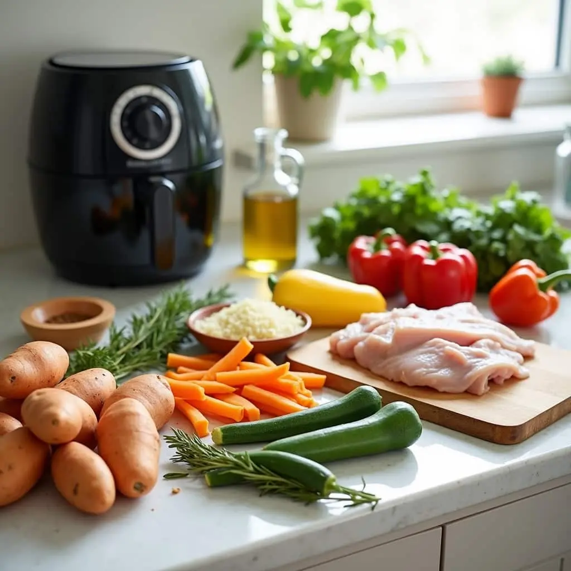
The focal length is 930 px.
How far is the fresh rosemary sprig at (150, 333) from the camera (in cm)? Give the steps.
Opposite edges: (75, 373), (226, 284)
Actual span ≈ 25.3 cm
Span in pixels = √((226 − 75)² + (373 − 284)²) = 175 px
Depth = focal length × actual span / span in pixels = 930 × 25.3 / 175 = 134.5 cm
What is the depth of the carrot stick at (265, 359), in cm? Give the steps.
Opposite edges: (253, 357), (276, 364)
Actual span ≈ 3.2 cm
Span in pixels = √((276 − 253)² + (364 − 357)²) = 24 px
Depth = focal length × actual span / span in pixels = 930 × 3.2 / 24 = 124.0 cm
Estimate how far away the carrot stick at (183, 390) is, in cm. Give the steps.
Opposite edges: (166, 378), (204, 398)
Actual span ≈ 5.5 cm
Span in pixels = √((204 − 166)² + (398 − 378)²) = 43 px
Depth = focal length × actual span / span in pixels = 930 × 5.5 / 43 = 119.0 cm
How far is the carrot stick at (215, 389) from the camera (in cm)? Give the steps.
Opposite edges: (190, 382), (233, 392)
Actual span ≈ 5.6 cm
Span in pixels = √((233 − 190)² + (392 − 382)²) = 44 px
Depth = focal length × actual span / span in pixels = 930 × 5.6 / 44 = 118.4 cm
